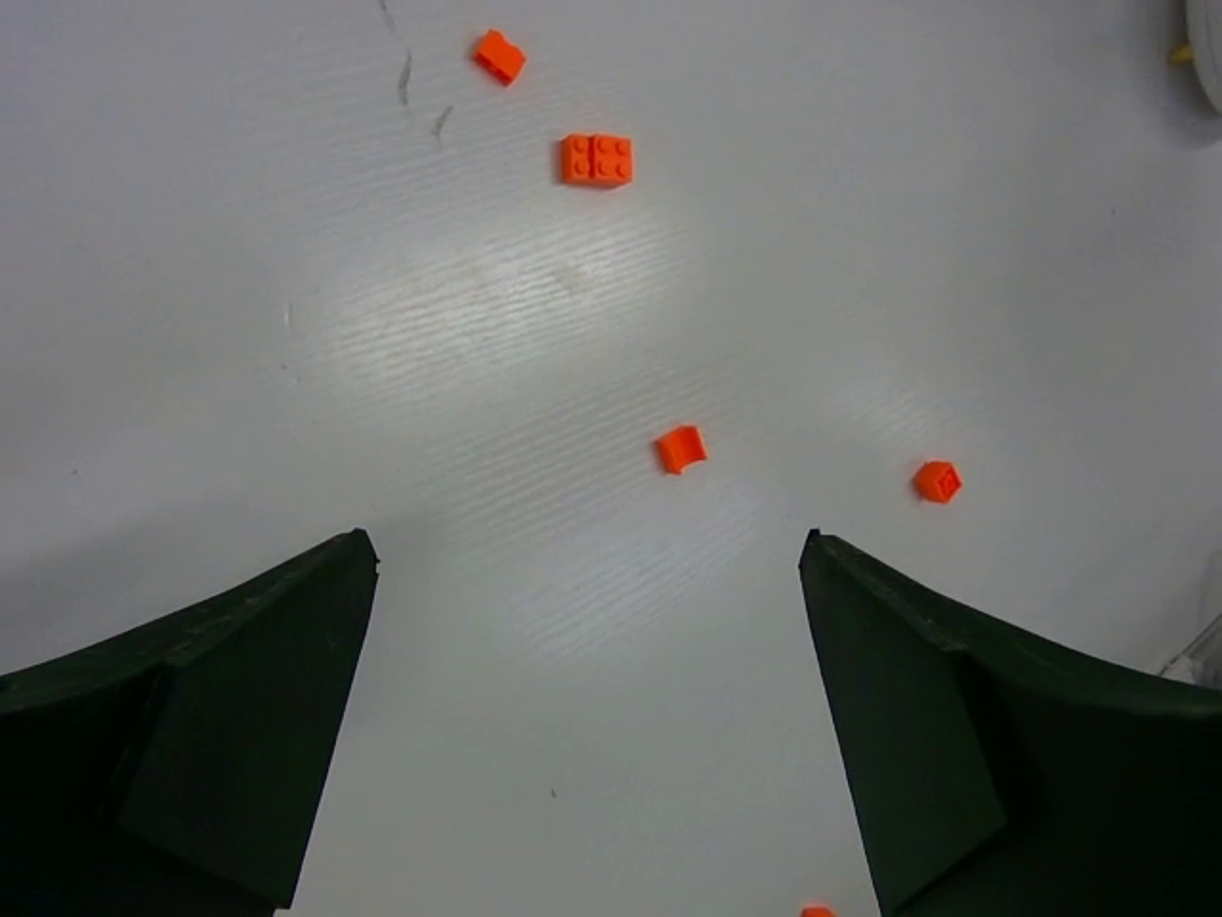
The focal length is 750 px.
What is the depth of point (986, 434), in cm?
41.8
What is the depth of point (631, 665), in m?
0.315
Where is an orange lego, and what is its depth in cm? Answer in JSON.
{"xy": [503, 58], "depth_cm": 26.3}
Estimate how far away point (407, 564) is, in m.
0.267
